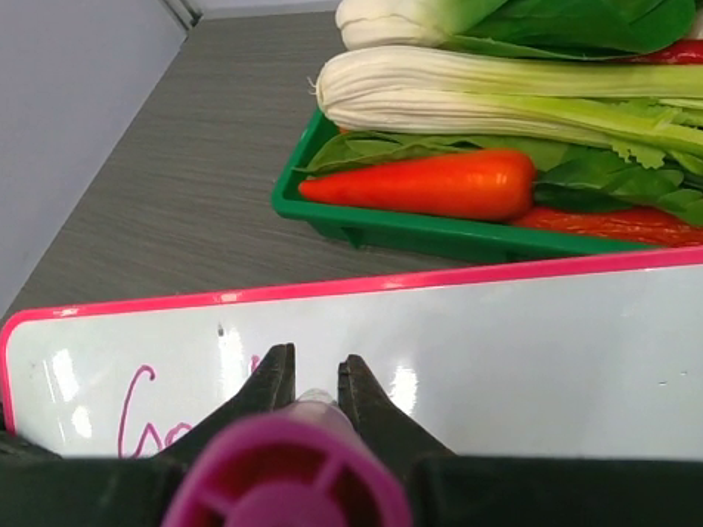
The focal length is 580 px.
**Question:** What's the range from the camera to the spot at pixel <81, 86>? I need it in inches. No need to be exact. Say it as you would aloud.
**Answer:** Twenty-nine inches.

**Question:** Say the depth of the spot at pixel <471, 353>. I need it in inches. No need to be exact. Say it as you would aloud.
**Answer:** Eight inches.

**Question:** Tell me how far into the scene the spot at pixel <355, 195> sits, measured from the camera. I need it in inches. No need to be exact. Say it as you would aloud.
**Answer:** Sixteen inches.

**Question:** How far away from the viewer does the spot at pixel <374, 49> sit? I need it in inches. No need to be exact. Say it as you would aloud.
**Answer:** Sixteen inches.

**Question:** In terms of depth, which comes first from the camera: the spot at pixel <141, 294> or the spot at pixel <406, 120>?
**Answer:** The spot at pixel <406, 120>.

